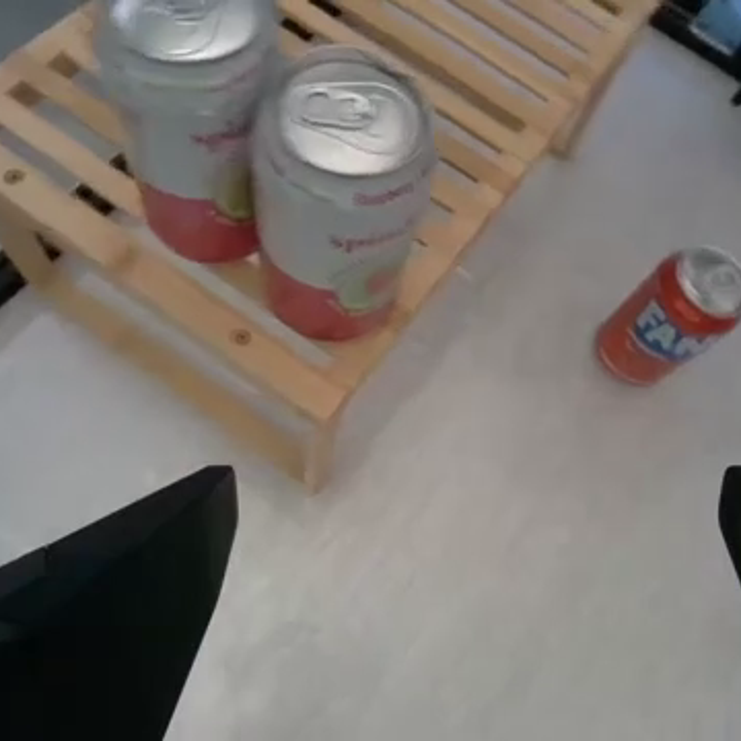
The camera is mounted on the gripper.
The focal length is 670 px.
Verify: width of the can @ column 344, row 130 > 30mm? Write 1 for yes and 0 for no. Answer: 1
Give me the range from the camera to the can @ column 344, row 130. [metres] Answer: around 0.213m
